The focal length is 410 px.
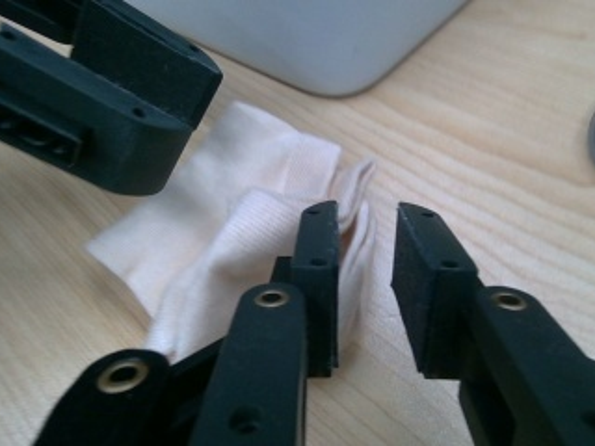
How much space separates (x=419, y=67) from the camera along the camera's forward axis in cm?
21.3

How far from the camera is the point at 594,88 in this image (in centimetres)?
18.7

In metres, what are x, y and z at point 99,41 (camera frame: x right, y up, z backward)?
(-0.058, 0.053, -0.124)

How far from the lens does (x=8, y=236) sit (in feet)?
0.601

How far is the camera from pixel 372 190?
170mm

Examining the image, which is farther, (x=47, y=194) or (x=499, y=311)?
(x=47, y=194)

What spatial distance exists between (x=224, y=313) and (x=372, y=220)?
0.071m

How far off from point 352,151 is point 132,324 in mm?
114

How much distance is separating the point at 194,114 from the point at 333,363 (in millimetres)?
91

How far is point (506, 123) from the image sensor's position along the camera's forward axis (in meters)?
0.181

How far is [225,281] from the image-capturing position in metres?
0.109

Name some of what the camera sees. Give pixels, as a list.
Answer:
- cloth [218, 231]

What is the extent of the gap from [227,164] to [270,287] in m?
0.094

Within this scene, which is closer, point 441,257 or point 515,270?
point 441,257

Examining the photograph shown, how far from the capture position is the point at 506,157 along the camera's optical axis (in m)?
0.170

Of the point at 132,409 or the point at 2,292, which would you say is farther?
the point at 2,292

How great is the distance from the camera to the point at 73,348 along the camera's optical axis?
14.9 centimetres

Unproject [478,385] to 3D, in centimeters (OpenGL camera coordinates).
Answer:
(3.2, -2.9, -6.9)
